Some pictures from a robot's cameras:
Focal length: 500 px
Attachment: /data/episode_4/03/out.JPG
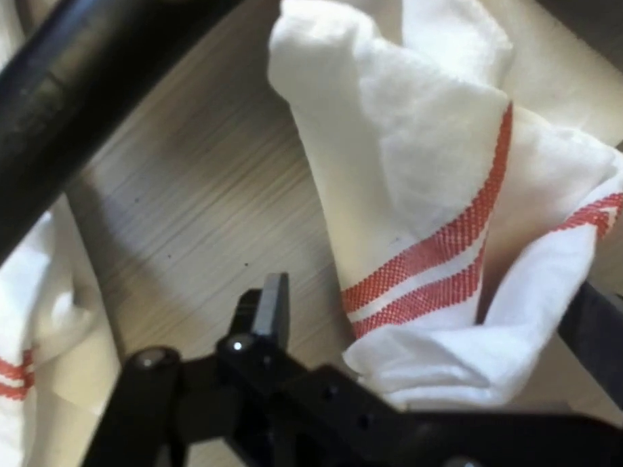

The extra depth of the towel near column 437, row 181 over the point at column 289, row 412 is 4.0 centimeters.
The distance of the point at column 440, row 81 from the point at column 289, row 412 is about 8.4 centimeters.
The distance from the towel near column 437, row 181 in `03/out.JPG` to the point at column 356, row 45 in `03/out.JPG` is 4.1 centimeters.
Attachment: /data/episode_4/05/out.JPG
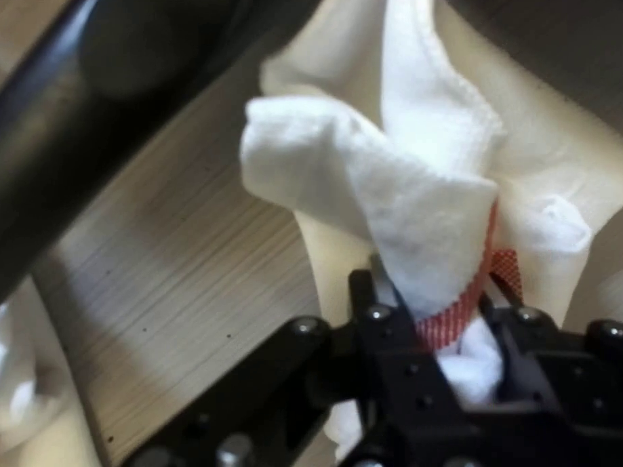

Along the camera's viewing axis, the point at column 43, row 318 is 18.8 centimeters out.
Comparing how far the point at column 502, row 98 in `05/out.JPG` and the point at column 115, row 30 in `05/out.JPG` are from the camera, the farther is the point at column 502, row 98 in `05/out.JPG`.
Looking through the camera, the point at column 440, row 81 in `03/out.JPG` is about 12.2 centimeters away.
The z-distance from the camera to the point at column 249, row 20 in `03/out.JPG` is 17.8 centimeters.
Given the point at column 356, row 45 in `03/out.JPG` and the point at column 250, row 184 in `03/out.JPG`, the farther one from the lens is the point at column 250, row 184 in `03/out.JPG`.
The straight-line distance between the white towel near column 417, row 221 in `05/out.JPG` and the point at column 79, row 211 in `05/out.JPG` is 7.8 centimeters.
